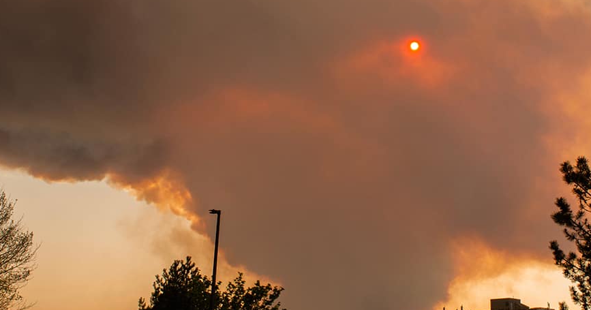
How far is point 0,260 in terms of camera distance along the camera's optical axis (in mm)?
34581

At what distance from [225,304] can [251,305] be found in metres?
2.48

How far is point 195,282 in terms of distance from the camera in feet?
210

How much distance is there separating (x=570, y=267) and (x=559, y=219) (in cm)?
185

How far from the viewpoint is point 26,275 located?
118 ft

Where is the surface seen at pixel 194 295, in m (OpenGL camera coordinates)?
(-9.91, -13.85, -62.15)

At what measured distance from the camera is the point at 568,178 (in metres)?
23.8

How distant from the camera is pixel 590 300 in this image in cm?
2258

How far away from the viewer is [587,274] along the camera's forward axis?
2273 cm

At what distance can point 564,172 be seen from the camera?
23967mm

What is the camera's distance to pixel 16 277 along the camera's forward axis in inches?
1387

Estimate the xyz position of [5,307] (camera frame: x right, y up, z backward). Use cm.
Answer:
(-1595, -843, -3534)

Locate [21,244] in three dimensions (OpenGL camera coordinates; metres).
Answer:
(-15.44, -5.09, -36.16)

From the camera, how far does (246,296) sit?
62.9 meters
